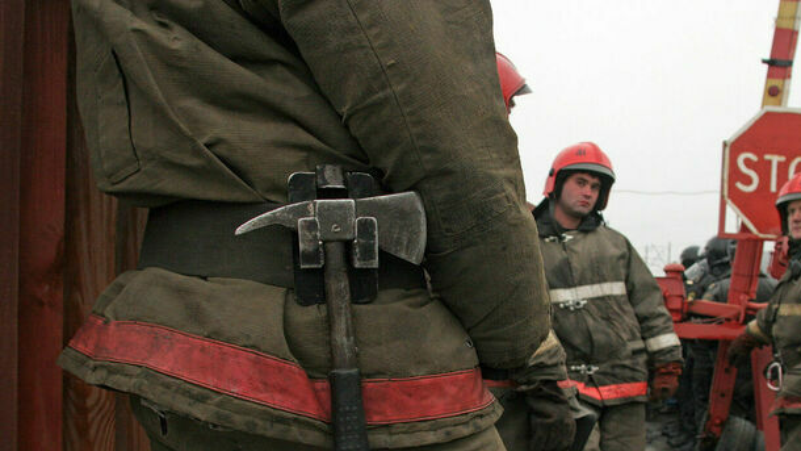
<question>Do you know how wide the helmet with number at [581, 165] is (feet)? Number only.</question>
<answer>0.9</answer>
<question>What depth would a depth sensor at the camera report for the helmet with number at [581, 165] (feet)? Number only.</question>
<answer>15.0</answer>
